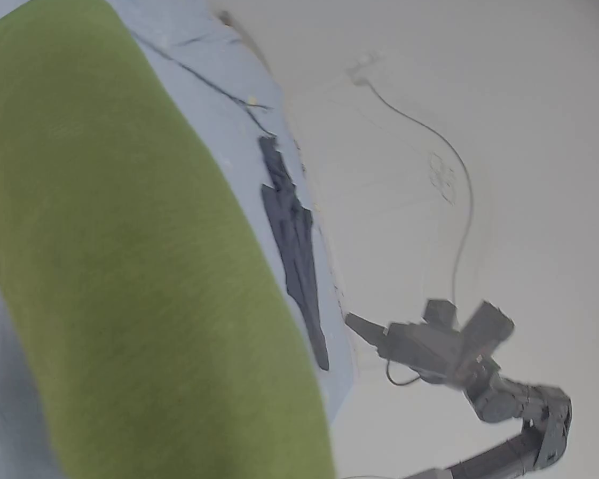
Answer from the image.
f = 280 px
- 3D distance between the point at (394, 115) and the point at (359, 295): 0.81m.
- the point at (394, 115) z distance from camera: 1.25m.
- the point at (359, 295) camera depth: 1.17m.
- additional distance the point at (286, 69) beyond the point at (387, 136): 0.25m.
